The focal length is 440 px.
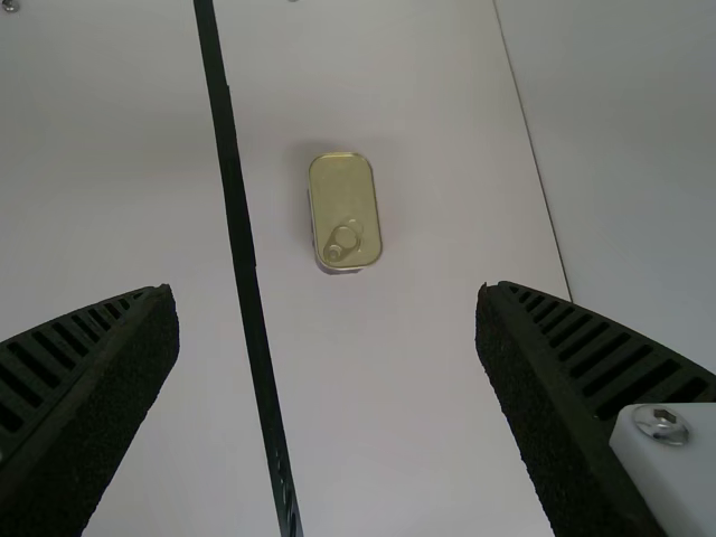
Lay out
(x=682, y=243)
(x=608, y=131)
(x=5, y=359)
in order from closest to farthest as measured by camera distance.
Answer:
1. (x=5, y=359)
2. (x=682, y=243)
3. (x=608, y=131)

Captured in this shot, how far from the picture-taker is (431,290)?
418mm

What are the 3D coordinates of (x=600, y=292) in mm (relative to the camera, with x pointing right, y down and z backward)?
(227, 23, -411)

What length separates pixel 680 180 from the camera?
0.32 meters

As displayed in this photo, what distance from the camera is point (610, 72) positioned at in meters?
0.36

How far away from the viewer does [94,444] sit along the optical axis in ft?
0.25

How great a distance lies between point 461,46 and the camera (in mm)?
473

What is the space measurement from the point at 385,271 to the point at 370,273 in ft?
0.05

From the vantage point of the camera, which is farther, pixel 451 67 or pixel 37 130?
pixel 451 67

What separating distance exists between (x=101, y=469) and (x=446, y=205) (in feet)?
1.30

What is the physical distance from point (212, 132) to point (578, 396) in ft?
1.33

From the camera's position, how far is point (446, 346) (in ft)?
1.35

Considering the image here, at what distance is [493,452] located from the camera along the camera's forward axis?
1.315 feet

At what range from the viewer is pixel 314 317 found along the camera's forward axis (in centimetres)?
39.4

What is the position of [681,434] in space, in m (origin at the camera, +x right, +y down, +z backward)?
(0.044, 0.023, -0.060)

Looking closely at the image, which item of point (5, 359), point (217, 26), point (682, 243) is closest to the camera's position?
point (5, 359)

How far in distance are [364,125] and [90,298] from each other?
29.3 centimetres

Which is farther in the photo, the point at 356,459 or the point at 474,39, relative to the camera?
the point at 474,39

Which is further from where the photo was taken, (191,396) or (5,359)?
(191,396)

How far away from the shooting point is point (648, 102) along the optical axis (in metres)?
0.33

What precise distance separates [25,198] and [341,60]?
31.5 centimetres

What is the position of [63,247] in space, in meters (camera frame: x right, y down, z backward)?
(-0.249, -0.017, -0.367)

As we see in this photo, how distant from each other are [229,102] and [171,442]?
0.31 metres
